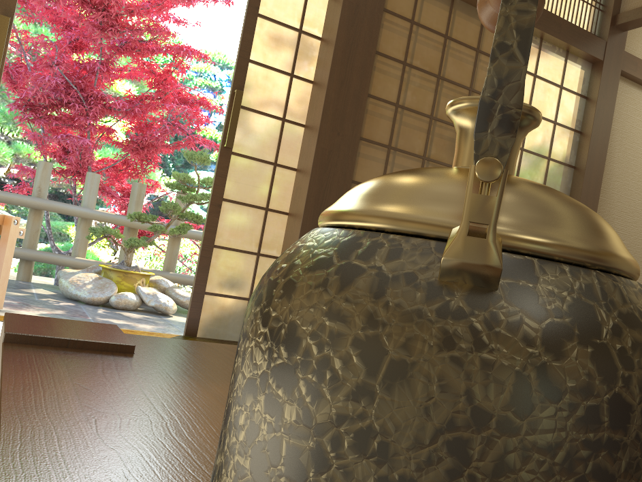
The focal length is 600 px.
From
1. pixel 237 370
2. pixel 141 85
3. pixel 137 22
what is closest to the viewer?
pixel 237 370

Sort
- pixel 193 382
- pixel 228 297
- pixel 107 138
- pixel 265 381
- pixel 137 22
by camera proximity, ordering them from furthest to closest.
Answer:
1. pixel 107 138
2. pixel 137 22
3. pixel 228 297
4. pixel 193 382
5. pixel 265 381

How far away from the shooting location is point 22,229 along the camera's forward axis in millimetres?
3496

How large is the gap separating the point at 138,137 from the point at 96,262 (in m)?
1.36

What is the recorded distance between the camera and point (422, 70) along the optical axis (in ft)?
11.8

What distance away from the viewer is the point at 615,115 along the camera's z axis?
4366mm

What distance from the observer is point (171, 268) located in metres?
5.65

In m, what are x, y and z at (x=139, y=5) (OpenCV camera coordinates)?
(-1.53, -1.99, 5.15)

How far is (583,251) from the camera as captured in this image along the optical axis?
0.19 meters

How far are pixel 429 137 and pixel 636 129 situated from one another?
1912mm

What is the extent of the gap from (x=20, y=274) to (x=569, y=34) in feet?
15.1

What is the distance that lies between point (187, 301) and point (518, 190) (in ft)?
15.6

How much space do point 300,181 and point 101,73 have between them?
319cm

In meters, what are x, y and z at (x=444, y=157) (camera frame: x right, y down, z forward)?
(0.76, -0.51, 3.70)

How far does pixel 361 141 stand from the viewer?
3424 mm

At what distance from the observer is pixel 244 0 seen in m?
9.52

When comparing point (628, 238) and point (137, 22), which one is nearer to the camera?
point (628, 238)

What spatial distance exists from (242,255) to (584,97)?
2700 millimetres

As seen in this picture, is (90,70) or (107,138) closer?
(90,70)

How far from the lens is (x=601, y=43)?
4161 mm

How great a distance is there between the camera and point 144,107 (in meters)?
5.87

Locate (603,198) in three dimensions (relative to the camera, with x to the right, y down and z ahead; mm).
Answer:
(2044, -308, 4354)

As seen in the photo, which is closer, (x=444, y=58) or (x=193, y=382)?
(x=193, y=382)
